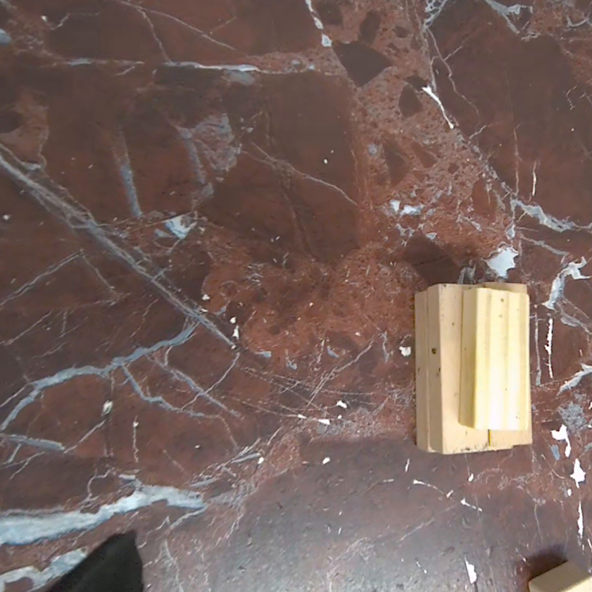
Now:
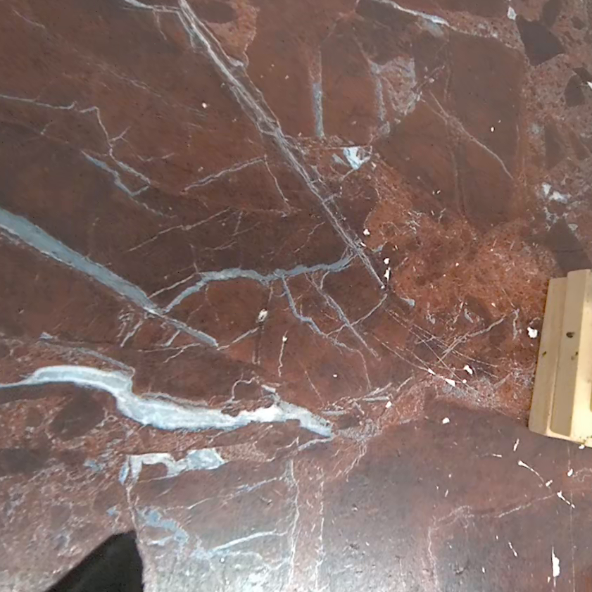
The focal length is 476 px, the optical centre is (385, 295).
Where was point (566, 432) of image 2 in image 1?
[440, 450]
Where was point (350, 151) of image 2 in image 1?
[174, 222]
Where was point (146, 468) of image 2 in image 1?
[9, 586]
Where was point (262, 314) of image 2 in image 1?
[106, 406]
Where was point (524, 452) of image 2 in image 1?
[417, 470]
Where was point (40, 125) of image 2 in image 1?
out of view
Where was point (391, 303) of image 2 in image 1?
[245, 360]
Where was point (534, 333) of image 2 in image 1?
[407, 351]
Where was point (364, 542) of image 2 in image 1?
out of view
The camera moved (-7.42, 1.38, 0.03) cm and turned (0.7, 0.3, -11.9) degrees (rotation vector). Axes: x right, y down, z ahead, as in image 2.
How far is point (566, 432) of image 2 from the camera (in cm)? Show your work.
Same point in image 1: (440, 450)
Lens distortion: small, but non-square pixels can throw off triangulation
Depth by eye ≈ 22.1 cm
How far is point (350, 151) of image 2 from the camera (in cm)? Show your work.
Same point in image 1: (174, 222)
Lens distortion: small, but non-square pixels can throw off triangulation
Depth by eye ≈ 21.9 cm
